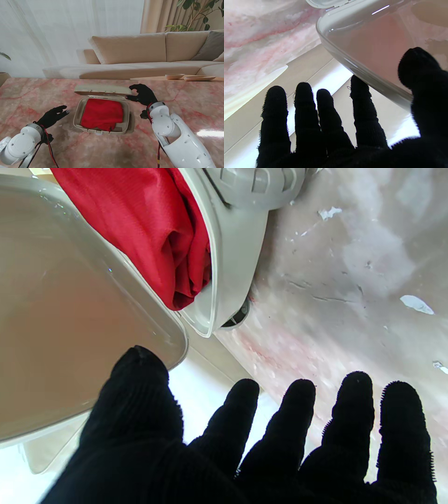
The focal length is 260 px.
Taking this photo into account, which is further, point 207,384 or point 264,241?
point 207,384

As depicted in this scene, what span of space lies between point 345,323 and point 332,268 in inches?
1.74

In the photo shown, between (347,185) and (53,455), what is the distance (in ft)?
1.583

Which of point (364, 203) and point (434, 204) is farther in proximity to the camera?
point (364, 203)

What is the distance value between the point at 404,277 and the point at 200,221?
4.98 inches

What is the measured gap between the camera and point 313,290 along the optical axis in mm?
189

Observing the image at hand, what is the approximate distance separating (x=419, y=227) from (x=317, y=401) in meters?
0.224

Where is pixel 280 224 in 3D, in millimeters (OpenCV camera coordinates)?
(40, -77, 176)

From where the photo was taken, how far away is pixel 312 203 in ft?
0.481

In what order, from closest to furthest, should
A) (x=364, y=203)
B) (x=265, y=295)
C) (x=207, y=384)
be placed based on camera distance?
1. (x=364, y=203)
2. (x=265, y=295)
3. (x=207, y=384)

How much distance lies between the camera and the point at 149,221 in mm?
184

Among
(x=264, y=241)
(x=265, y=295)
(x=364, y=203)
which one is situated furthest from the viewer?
(x=265, y=295)

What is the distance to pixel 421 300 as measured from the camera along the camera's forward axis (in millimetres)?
128

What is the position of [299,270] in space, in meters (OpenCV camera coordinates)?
(0.057, -0.049, 0.189)

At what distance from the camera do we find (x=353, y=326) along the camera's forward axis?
178mm

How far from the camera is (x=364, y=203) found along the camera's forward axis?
12.3 centimetres

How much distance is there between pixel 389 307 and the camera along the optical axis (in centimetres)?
14.6

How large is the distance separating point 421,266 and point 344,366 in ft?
0.372

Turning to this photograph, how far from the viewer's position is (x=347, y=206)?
131mm

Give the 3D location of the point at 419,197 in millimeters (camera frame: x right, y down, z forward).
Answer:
(84, -59, 103)

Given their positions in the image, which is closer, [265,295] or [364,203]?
[364,203]

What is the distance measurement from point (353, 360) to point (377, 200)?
0.402 ft

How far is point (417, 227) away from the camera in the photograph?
0.110m
